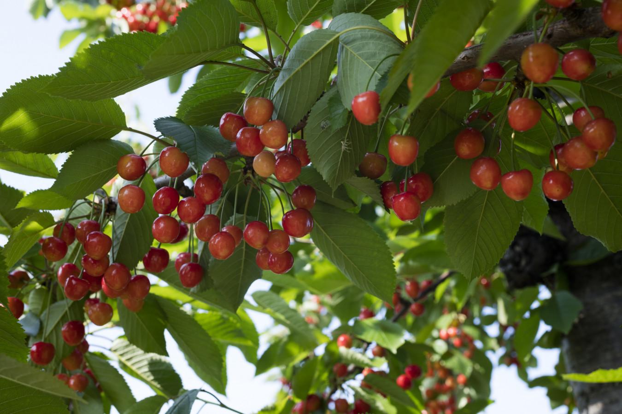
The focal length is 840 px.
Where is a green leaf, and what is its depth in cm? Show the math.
Location: (101, 69)
Endpoints: (49, 93), (164, 38)
Size in the image = √((164 − 49)² + (93 − 38)²) = 127 px
Real size ≈ 8.0 cm
Distance from the camera = focal length × real size / size in the image = 840 × 8.0 / 127 = 52.9 cm
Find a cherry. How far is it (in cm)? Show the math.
Location: (539, 62)
Endpoints: (538, 83), (540, 43)
Size in the image = √((540 − 538)² + (83 − 43)²) = 40 px
Real size ≈ 2.1 cm
Distance from the camera = focal length × real size / size in the image = 840 × 2.1 / 40 = 44.1 cm
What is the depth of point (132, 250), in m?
0.665
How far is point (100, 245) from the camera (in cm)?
63.0
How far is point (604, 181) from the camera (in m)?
0.568
